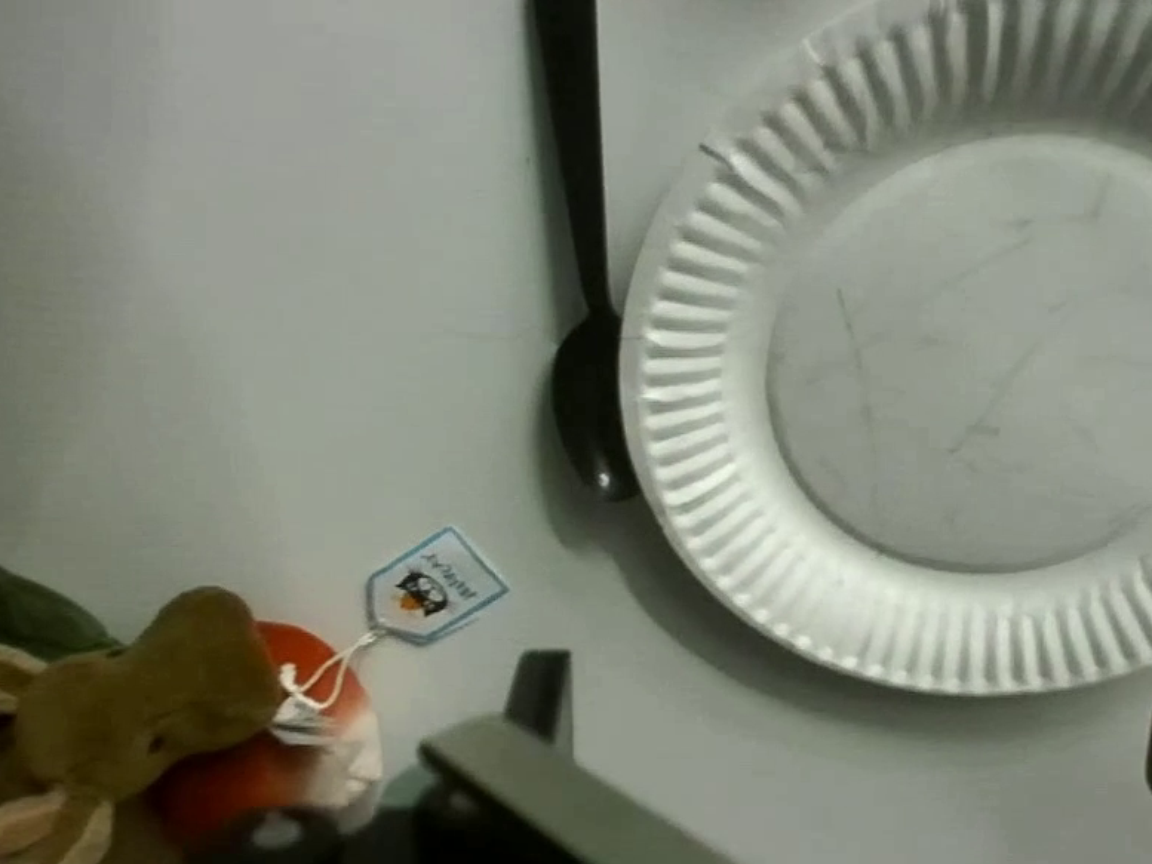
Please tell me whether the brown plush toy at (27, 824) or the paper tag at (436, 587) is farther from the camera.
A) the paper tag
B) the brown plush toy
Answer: A) the paper tag
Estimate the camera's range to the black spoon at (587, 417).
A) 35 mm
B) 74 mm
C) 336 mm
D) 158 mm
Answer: C) 336 mm
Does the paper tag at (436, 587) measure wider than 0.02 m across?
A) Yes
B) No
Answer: A) Yes
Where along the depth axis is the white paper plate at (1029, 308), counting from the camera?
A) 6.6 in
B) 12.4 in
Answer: B) 12.4 in
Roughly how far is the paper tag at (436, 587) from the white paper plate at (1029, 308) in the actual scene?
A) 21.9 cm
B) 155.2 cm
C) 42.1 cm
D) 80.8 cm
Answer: A) 21.9 cm
